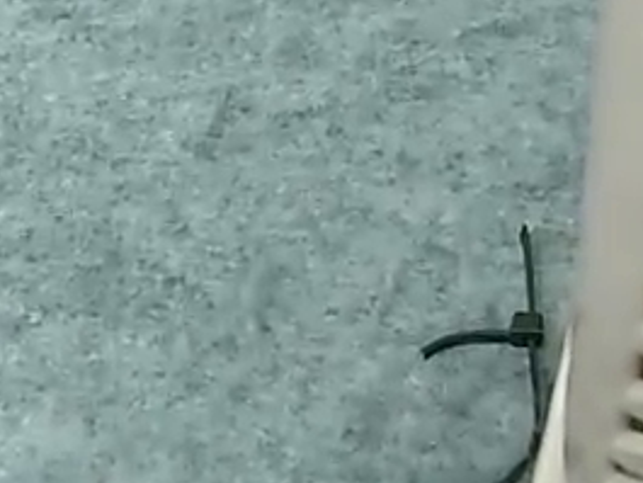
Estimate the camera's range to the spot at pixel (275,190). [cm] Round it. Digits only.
23
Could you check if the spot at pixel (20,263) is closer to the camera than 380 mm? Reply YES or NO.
YES
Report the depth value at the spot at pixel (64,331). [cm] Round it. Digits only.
22
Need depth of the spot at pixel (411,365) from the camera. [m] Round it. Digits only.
0.20
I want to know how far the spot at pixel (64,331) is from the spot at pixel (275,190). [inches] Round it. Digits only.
2
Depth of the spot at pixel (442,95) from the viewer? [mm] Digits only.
234
